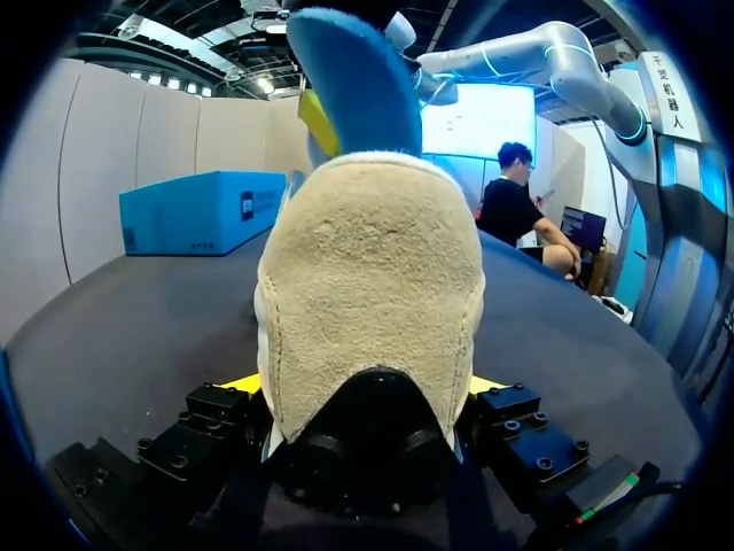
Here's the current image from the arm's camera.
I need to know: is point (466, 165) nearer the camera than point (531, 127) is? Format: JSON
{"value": false}

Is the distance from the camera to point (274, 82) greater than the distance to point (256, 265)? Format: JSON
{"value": true}

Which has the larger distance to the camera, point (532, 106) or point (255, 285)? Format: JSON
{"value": "point (532, 106)"}

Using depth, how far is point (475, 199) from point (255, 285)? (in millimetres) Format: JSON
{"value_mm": 2157}

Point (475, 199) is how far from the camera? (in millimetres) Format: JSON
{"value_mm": 1946}

